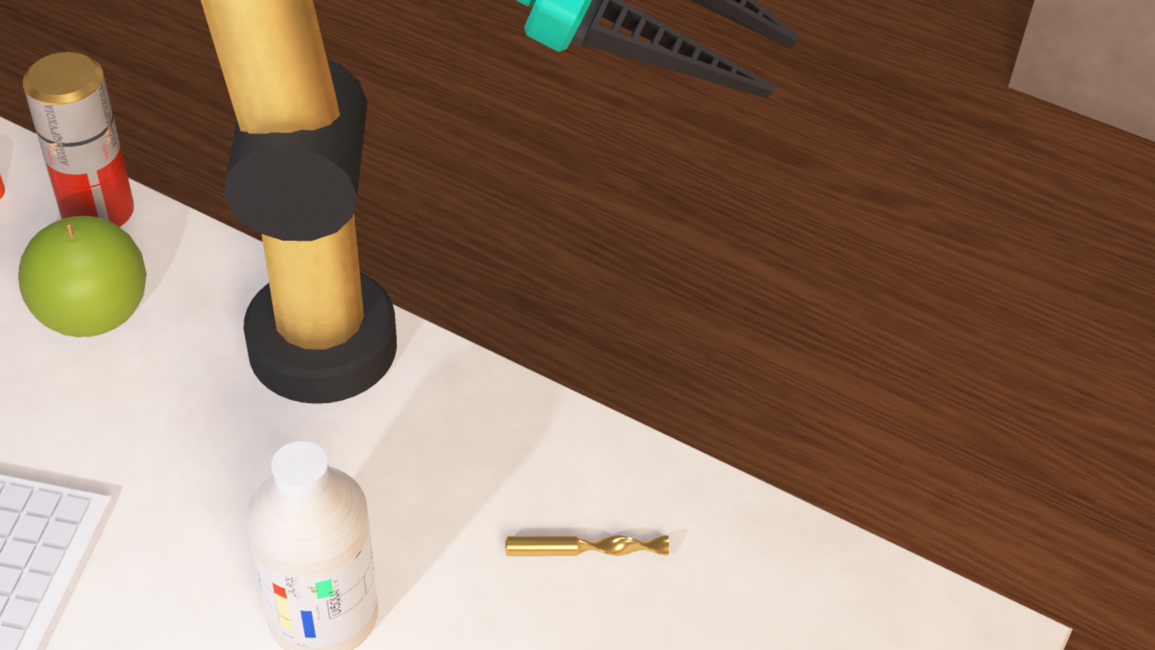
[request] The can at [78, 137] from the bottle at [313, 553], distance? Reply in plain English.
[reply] Somewhere around 39 centimeters.
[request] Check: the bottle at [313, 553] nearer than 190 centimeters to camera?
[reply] yes
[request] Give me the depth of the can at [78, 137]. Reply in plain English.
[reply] Estimated at 111 centimeters.
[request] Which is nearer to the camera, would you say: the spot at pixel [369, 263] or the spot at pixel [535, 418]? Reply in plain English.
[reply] Going with the spot at pixel [535, 418].
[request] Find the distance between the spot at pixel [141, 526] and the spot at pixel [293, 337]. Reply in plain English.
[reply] The distance is about 16 centimeters.
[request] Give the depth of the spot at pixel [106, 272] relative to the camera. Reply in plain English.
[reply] 107 centimeters from the camera.
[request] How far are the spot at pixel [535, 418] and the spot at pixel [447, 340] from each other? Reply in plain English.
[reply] 9 centimeters
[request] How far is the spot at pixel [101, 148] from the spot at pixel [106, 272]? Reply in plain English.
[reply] roughly 11 centimeters
